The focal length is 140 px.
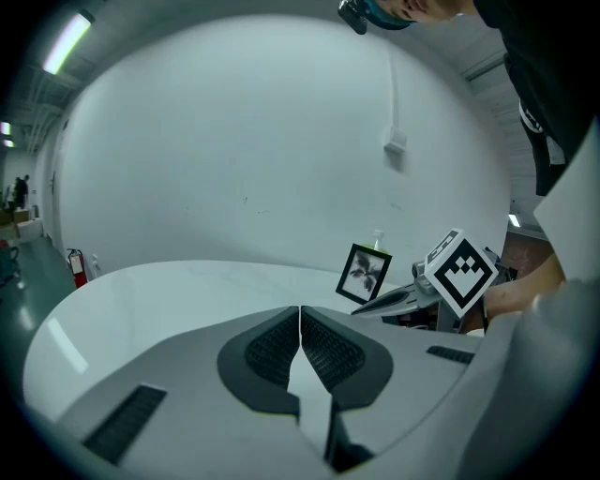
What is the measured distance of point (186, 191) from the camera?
0.460 meters

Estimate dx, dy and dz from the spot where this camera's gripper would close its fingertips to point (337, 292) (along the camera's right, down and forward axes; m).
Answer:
(0.111, 0.117, 0.293)

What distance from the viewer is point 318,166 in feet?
1.578

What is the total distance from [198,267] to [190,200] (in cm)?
28.0

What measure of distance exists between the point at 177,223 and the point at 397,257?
0.964m

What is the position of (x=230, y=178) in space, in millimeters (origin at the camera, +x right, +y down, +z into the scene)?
(-248, -211, 467)

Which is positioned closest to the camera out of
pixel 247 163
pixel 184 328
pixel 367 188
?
pixel 184 328

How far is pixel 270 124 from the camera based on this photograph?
43.8 cm

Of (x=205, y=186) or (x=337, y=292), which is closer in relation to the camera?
(x=337, y=292)

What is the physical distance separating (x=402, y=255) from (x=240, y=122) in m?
0.885

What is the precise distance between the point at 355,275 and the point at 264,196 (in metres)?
0.396

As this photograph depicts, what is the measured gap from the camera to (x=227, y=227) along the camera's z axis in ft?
1.639

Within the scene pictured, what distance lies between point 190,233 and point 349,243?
0.637 metres

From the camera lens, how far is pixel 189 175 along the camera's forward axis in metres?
0.450

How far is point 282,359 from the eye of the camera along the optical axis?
3.09 inches

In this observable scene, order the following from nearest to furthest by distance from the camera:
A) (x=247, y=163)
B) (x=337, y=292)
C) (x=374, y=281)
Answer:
(x=374, y=281) → (x=337, y=292) → (x=247, y=163)

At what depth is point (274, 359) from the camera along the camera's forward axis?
7.1 centimetres

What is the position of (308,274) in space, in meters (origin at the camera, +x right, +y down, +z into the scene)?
(0.038, 0.137, 0.503)

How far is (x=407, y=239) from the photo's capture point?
1.835ft

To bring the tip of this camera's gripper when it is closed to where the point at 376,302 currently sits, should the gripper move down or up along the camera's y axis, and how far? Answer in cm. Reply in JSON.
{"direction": "down", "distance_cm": 5.5}

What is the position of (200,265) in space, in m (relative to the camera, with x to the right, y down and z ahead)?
(-0.306, 0.092, 0.388)

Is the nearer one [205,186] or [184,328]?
[184,328]

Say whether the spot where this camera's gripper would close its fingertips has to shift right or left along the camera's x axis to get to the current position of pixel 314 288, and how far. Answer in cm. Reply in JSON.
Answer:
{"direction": "right", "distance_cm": 4.0}

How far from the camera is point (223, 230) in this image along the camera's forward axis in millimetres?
500

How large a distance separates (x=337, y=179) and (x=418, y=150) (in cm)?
45.8

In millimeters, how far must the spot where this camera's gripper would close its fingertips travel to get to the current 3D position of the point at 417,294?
155
